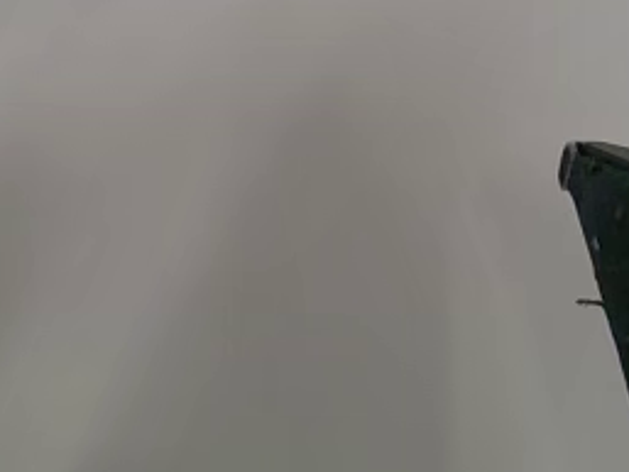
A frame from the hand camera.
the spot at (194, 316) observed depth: 126 millimeters.
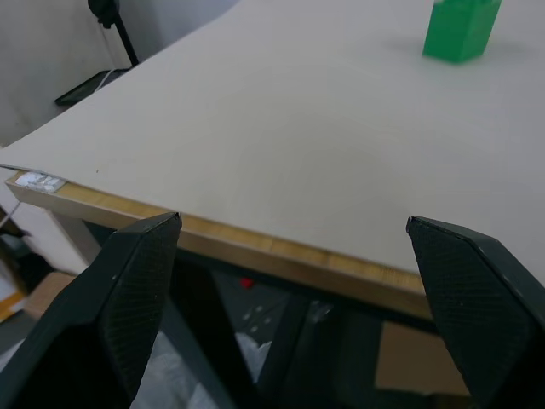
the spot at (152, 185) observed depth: 190 millimeters.
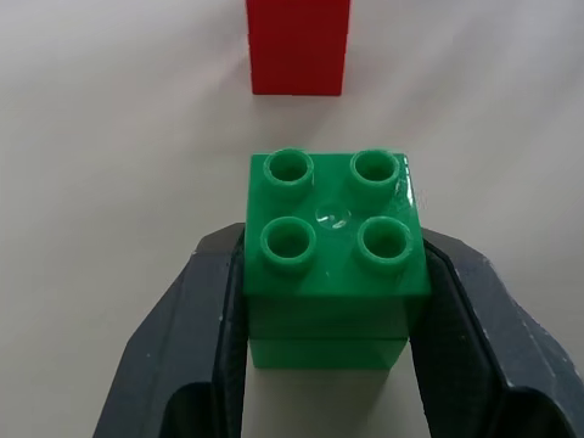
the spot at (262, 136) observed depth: 152 millimeters.
